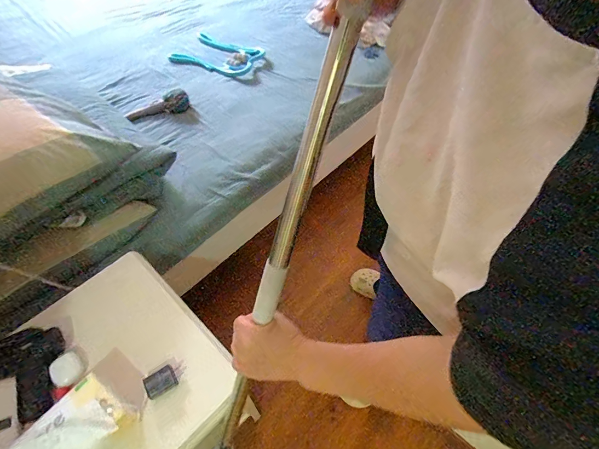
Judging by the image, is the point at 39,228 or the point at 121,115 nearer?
the point at 39,228

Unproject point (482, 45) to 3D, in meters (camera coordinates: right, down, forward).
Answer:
(0.095, -0.093, 0.177)

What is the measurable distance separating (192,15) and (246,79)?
1.935 feet

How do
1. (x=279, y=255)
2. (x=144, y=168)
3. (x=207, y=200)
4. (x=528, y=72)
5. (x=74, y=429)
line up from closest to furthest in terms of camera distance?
(x=528, y=72), (x=279, y=255), (x=74, y=429), (x=144, y=168), (x=207, y=200)

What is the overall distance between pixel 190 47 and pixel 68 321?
1.17m

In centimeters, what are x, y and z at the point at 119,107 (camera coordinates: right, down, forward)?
(-60.4, -39.4, 114.5)

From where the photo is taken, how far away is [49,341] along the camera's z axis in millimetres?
600

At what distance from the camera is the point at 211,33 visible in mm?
1465

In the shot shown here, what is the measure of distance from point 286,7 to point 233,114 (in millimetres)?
832

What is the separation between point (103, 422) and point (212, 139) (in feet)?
2.68

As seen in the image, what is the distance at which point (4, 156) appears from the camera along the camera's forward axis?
1.926 feet

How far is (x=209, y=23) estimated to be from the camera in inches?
60.10

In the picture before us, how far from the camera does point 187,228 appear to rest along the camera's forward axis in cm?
89.7

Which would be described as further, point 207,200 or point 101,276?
point 207,200

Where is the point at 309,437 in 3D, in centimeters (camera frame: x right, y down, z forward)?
(2.7, 59.8, 96.0)

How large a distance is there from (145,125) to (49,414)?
846mm

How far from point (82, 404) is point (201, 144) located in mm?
765

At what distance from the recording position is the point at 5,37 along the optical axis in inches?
50.96

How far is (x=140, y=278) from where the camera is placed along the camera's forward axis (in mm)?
690

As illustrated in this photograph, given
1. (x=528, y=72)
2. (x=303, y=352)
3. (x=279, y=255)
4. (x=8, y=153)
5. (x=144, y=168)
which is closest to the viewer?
(x=528, y=72)

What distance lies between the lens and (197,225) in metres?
0.91

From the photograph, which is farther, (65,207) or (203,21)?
(203,21)

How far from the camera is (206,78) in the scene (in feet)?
4.07
